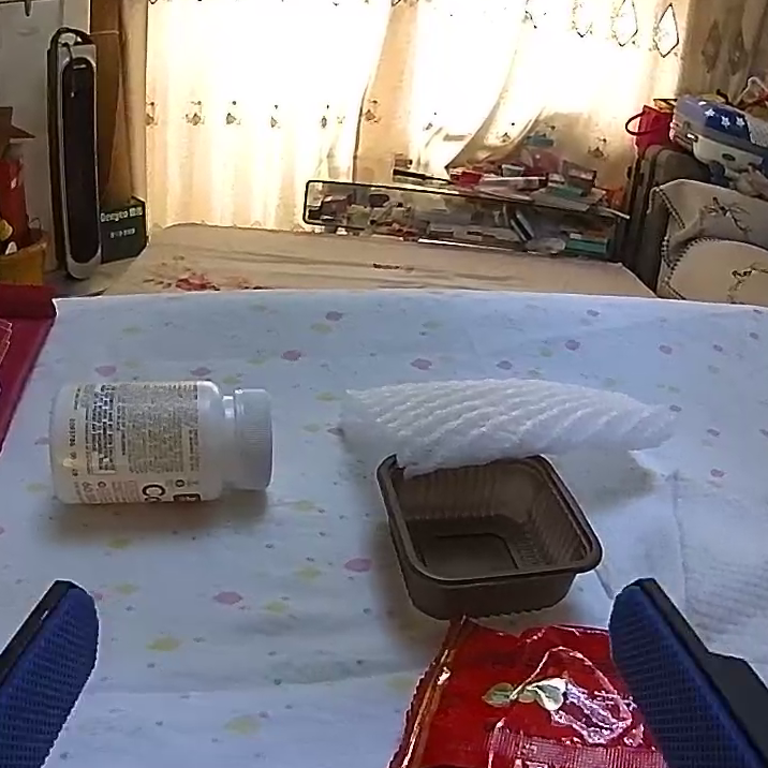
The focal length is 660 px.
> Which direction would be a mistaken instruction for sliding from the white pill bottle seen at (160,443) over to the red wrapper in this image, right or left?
left
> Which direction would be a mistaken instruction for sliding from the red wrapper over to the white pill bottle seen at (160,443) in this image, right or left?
right
